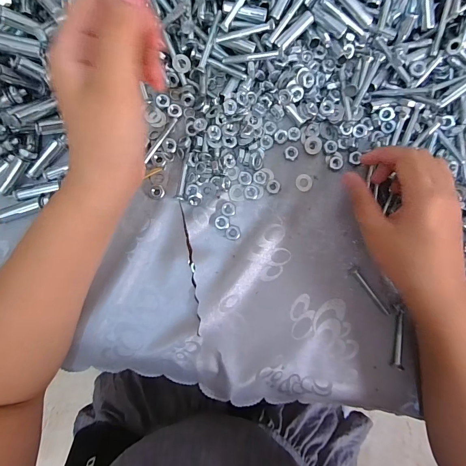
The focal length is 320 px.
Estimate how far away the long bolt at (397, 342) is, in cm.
30.4
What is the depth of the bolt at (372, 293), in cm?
30.3
